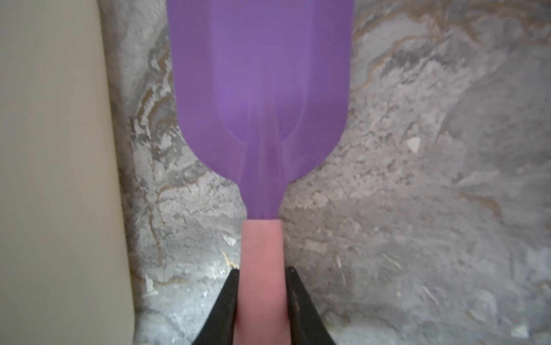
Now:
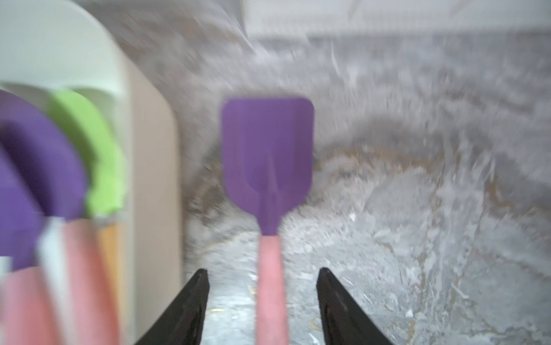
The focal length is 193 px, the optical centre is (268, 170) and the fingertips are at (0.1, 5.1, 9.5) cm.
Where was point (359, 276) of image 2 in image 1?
[417, 255]
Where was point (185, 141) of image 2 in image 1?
[117, 26]
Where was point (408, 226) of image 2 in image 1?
[546, 164]
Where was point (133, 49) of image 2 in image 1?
out of view
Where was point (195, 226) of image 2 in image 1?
[143, 161]
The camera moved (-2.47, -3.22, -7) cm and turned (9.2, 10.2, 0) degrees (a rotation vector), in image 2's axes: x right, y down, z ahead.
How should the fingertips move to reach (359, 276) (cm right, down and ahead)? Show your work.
Same point in image 1: (417, 255)
Lens distortion: small
With the camera's turn undone = (417, 255) rotated by (-9.2, -10.2, 0) degrees = (378, 283)
Shift in x = 378 − 359 = 19 px
Pixels from centre = 378 − 268 = 110 px
Depth = (focal length × move right − pixels from centre × move ahead) / shift = (193 × (-2.47) − 110 × (-7)) / 19 = (-476.71 − (-770)) / 19 = 293.29 / 19 = 15.4 cm
Right of the camera ≈ 7.3 cm
Down from the camera ≈ 7.9 cm
From the fingertips = (right, down, depth) − fingertips = (7.3, 7.9, 15.4) − (0.1, 5.1, 9.5) = (7.2, 2.8, 5.9) cm
Between the fingers? no
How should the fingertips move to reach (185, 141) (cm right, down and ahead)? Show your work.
Same point in image 1: (117, 26)
Lens distortion: small
With the camera's turn undone = (117, 26) rotated by (-9.2, -10.2, 0) degrees = (74, 51)
Shift in x = 74 − 185 = -111 px
Pixels from centre = 74 − 268 = -194 px
Depth = (focal length × move right − pixels from centre × move ahead) / shift = (193 × (-2.47) − (-194) × (-7)) / (-111) = (-476.71 − 1358) / (-111) = -1834.71 / (-111) = 16.5 cm
Right of the camera ≈ -7.1 cm
Down from the camera ≈ -2.3 cm
From the fingertips = (right, down, depth) − fingertips = (-7.1, -2.3, 16.5) − (0.1, 5.1, 9.5) = (-7.2, -7.4, 7.0) cm
Between the fingers? no
